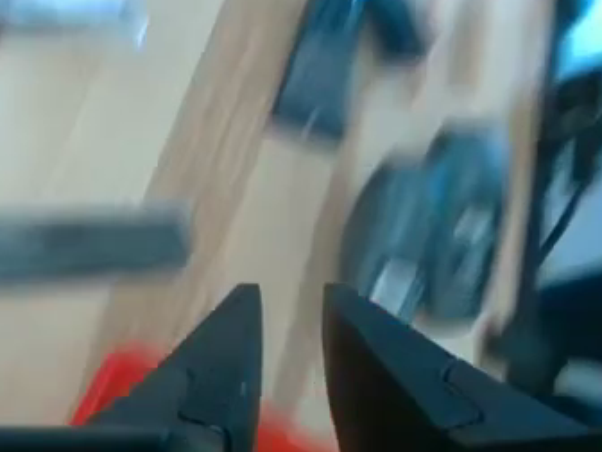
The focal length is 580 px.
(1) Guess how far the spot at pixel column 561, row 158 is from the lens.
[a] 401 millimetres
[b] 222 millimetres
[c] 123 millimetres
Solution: [a]
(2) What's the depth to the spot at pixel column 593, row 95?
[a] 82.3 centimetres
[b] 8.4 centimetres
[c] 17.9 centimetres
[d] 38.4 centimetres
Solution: [d]
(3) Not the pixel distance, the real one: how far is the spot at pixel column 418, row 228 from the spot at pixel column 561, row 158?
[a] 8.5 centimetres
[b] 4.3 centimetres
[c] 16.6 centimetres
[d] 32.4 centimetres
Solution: [c]
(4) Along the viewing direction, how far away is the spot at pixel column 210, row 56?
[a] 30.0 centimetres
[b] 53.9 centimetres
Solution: [a]
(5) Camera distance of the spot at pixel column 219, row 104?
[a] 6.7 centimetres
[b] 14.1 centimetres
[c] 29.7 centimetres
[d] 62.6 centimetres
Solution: [c]
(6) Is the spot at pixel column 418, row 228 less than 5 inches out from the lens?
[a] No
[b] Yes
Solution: [a]
